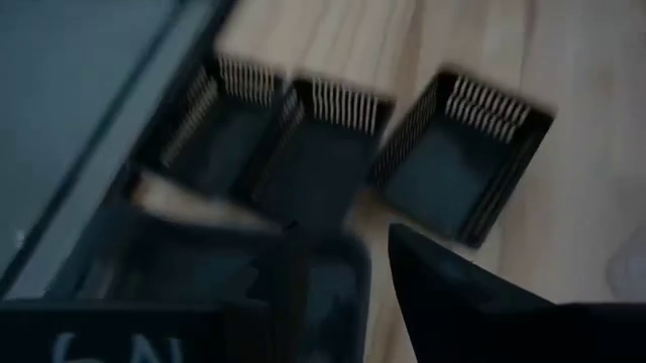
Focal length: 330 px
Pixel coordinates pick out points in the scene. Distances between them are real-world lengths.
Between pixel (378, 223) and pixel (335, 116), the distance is 12.7 cm.
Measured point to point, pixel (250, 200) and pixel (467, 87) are 24.4 cm apart.
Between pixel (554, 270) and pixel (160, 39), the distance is 53.5 cm.
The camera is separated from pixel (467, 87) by 32.4 cm.
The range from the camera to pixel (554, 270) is 28.6 cm.
